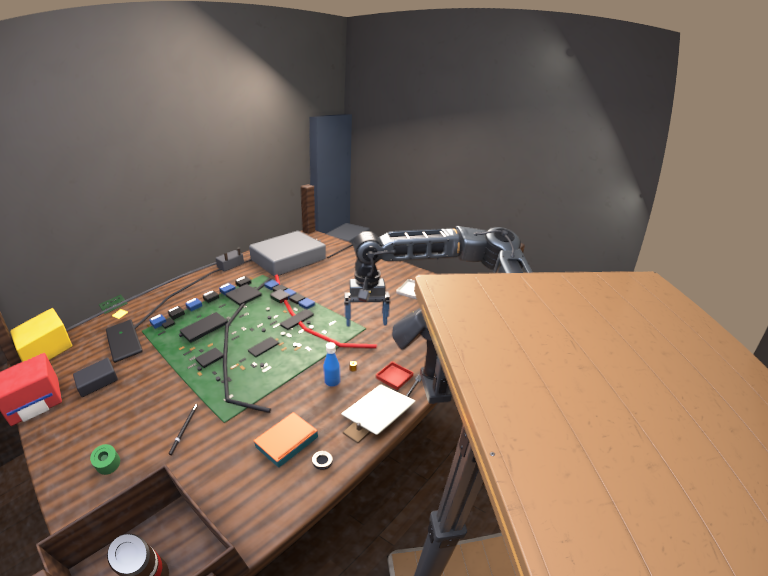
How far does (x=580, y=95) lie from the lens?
1791 mm

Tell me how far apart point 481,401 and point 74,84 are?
2159 mm

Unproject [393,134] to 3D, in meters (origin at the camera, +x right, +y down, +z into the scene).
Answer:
(0.069, -1.113, 2.668)

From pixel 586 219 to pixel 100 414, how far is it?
8.224 feet

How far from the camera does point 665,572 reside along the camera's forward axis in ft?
0.680

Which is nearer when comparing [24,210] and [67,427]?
[67,427]

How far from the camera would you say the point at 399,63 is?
2.398m

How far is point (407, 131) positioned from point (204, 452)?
7.773 ft

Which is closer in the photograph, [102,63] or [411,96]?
[102,63]

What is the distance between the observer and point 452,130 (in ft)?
7.801

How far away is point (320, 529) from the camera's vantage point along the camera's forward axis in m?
1.432

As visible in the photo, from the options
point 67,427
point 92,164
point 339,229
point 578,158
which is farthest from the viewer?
point 339,229

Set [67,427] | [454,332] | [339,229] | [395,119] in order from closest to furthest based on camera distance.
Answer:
[454,332]
[67,427]
[395,119]
[339,229]

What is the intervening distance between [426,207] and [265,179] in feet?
3.784

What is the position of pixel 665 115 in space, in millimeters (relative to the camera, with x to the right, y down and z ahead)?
(1486, -911, 1532)

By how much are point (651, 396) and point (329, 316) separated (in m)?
1.276

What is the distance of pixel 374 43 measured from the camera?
2442 millimetres

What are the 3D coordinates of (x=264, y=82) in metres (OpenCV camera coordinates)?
(-0.775, -1.333, 2.197)

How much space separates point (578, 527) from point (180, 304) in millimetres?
1708

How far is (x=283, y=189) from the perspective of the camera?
267.2 cm

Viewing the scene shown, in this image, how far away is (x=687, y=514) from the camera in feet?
0.828

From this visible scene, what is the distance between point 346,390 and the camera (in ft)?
3.936

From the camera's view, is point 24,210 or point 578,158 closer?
point 24,210
